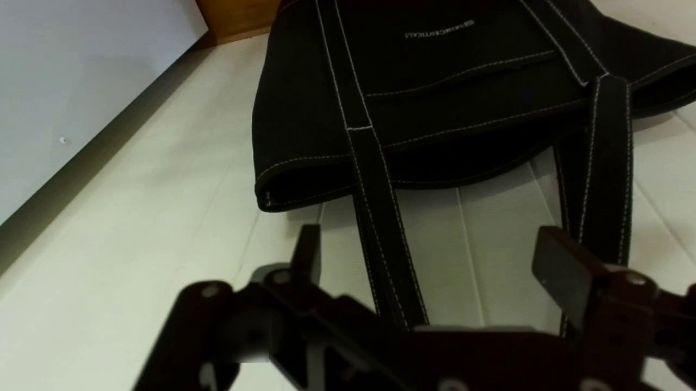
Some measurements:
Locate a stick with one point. I can't spot any stick.
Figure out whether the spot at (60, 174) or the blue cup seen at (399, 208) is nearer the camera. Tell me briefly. I'd need a view that shows the blue cup, and this one doesn't.
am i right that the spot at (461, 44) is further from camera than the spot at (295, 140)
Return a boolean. true
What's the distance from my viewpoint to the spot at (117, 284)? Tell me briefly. The spot at (117, 284) sits 49.7 centimeters from the camera.
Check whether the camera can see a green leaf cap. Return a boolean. false
